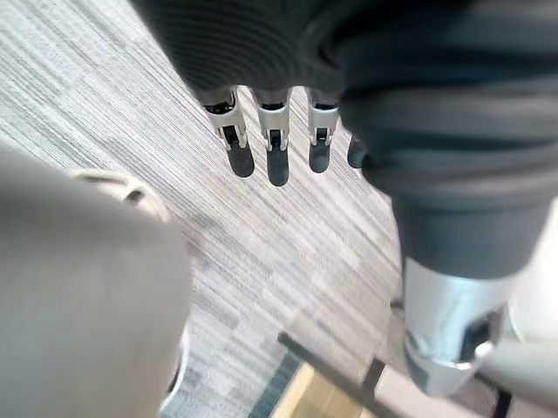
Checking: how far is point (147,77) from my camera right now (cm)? 52.2cm.
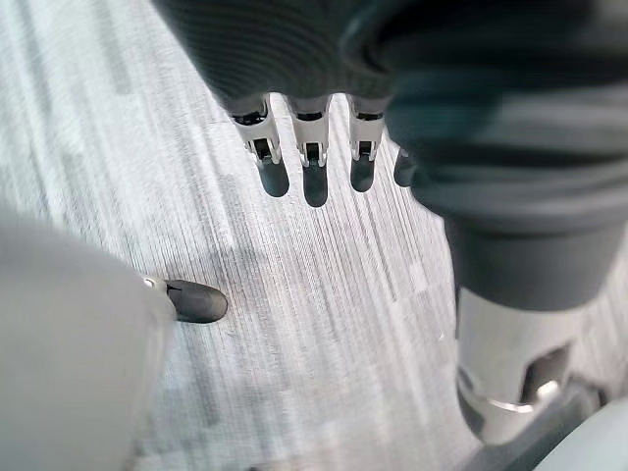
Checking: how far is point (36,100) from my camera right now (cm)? 46.3cm.
